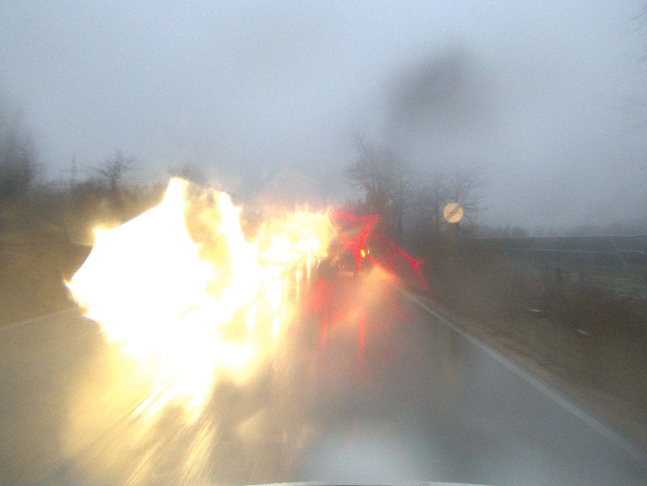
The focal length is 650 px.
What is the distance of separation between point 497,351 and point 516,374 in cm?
188

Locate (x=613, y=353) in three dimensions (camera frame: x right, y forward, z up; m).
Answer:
(4.42, 9.83, -1.61)

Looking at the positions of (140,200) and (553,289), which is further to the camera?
(140,200)

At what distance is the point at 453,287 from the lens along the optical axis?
19.1 m

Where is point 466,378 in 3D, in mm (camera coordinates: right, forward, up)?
(4181, 18938, -3744)

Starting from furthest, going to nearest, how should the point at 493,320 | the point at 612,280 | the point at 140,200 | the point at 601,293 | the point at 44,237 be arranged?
the point at 140,200 → the point at 44,237 → the point at 612,280 → the point at 601,293 → the point at 493,320

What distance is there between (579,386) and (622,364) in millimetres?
1565

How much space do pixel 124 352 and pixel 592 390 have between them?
5.84 metres

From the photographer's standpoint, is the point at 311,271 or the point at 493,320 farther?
the point at 311,271

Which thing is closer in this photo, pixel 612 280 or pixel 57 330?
pixel 57 330

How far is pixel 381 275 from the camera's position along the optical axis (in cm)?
1916

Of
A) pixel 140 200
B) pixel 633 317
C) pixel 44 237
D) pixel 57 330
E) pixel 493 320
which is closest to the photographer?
pixel 57 330

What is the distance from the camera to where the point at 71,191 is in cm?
2938

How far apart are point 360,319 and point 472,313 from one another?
556 cm

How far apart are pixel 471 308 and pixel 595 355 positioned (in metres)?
5.49

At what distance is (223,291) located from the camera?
55.4 feet

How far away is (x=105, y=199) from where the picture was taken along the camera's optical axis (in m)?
30.4

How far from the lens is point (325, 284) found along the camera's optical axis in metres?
19.2

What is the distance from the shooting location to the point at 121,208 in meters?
32.4

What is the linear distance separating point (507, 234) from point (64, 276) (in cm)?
1490

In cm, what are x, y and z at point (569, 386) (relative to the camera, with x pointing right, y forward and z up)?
(272, 715, -151)

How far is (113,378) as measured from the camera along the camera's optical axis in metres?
7.08

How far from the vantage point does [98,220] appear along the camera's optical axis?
94.4ft
